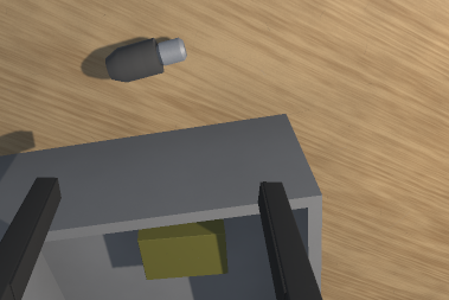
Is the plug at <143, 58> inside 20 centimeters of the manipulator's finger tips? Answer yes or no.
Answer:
yes
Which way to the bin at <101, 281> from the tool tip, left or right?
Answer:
left
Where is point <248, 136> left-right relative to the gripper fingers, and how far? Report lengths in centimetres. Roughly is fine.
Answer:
right 4 centimeters
